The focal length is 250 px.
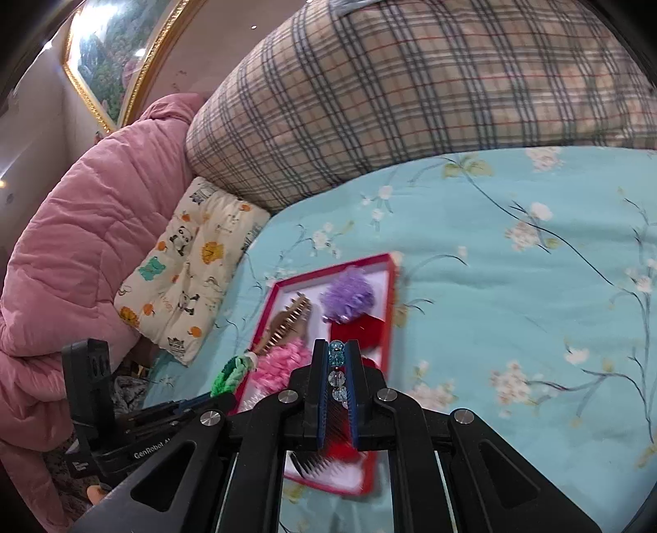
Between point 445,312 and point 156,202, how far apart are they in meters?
0.666

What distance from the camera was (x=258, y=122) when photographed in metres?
0.418

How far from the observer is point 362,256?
0.372 m

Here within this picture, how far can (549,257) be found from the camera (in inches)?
8.31

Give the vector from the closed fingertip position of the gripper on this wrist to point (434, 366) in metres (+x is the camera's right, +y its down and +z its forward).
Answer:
(0.100, 0.050, 0.101)

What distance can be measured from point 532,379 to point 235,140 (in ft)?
2.121

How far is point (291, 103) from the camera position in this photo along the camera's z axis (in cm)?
36.6

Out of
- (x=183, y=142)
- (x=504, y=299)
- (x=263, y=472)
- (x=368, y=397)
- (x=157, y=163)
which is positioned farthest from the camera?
(x=183, y=142)

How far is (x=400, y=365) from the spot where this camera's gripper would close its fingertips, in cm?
15.1

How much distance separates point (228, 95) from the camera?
39.6 centimetres

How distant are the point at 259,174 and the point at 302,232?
0.197 m

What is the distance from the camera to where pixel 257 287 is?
486 mm

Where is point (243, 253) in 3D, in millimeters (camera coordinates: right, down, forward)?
(-218, -67, 586)

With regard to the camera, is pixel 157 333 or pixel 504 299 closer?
pixel 504 299

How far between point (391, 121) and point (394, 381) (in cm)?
38.1

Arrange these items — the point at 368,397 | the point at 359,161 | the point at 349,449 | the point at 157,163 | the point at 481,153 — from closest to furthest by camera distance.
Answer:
the point at 368,397, the point at 349,449, the point at 481,153, the point at 359,161, the point at 157,163

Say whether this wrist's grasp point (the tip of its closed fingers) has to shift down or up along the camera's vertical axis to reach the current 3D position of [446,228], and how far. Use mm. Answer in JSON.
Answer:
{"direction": "up", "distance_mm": 105}

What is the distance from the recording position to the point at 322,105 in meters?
0.357

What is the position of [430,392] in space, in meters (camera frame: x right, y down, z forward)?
(0.094, 0.108, 0.215)

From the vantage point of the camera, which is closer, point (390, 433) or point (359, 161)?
point (390, 433)

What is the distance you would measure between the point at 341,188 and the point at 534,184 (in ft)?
1.137

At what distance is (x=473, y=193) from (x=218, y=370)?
502 mm

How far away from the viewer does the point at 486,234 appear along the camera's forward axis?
27.1 centimetres

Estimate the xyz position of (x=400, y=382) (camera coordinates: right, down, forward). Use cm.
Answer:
(6.9, 10.5, 24.0)

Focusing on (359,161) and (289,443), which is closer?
(289,443)

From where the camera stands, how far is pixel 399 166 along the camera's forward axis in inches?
15.42

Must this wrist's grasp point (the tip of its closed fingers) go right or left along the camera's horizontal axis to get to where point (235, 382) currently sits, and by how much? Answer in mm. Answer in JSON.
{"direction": "left", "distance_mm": 91}
